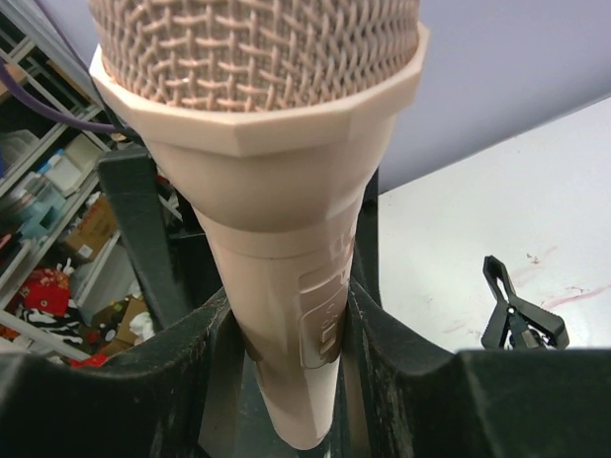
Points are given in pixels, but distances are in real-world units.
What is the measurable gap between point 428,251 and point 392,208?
0.167m

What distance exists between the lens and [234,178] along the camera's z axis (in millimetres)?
63

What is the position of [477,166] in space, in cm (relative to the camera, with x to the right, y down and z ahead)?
(35.9, -13.1, 80.3)

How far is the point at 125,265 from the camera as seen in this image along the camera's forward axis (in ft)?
8.576

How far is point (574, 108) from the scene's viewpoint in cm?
79.1

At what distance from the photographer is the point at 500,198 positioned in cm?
71.5

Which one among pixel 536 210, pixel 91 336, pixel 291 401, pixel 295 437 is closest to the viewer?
pixel 291 401

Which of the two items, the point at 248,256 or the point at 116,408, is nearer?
the point at 116,408

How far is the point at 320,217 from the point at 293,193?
0.010 metres

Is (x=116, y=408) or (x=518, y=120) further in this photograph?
(x=518, y=120)

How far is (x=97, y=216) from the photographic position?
2.249m

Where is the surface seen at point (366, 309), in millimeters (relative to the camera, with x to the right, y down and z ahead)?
(16, 21, 102)

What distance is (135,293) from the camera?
2.502 m

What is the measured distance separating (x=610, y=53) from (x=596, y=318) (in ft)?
1.776

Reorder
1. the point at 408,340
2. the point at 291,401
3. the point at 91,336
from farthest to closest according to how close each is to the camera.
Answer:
the point at 91,336 > the point at 291,401 > the point at 408,340

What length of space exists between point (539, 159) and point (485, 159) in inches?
4.06

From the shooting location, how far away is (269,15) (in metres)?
0.050

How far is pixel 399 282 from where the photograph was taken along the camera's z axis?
28.47 inches

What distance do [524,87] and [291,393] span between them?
85.5 cm

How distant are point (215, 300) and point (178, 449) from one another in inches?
1.85

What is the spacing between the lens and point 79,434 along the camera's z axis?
43 mm

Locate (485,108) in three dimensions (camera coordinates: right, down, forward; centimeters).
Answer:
(38.1, -25.6, 80.9)

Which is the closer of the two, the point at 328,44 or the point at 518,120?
the point at 328,44
